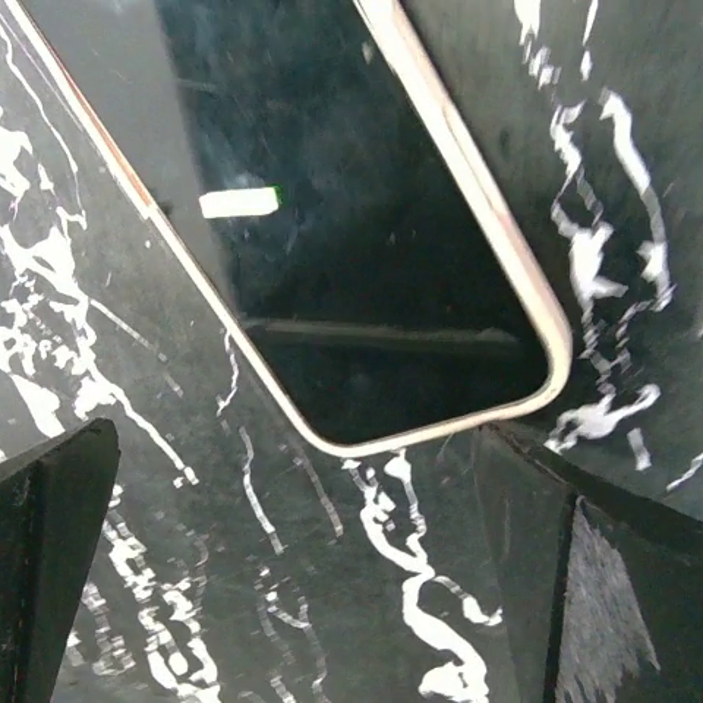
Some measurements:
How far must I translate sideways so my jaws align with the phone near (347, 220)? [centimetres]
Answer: right: 1.3 cm
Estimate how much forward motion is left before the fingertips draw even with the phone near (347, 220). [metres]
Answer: 0.033 m
